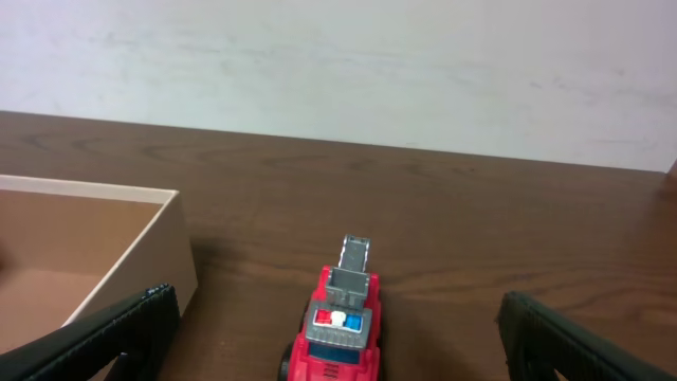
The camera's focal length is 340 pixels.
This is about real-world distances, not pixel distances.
The estimated distance from the spot at pixel [119, 148] to the spot at pixel [131, 192] is 13.2 inches.
The front-to-back separation from the spot at pixel [461, 313] back to the spot at pixel [303, 132] is 11.3 inches.
The vector from the spot at pixel [79, 68] to the spot at pixel [57, 222] has a length of 16.7 inches.
The spot at pixel [57, 222] is at a depth of 10.9 inches.
Of the spot at pixel [620, 319] and the spot at pixel [79, 68], the one with the larger depth is the spot at pixel [79, 68].
From the camera's viewpoint, the farther of the spot at pixel [131, 192] and the spot at pixel [119, 148] is the spot at pixel [119, 148].
Taking depth into account, the spot at pixel [461, 313] and the spot at pixel [303, 132] are 15.5 inches apart.
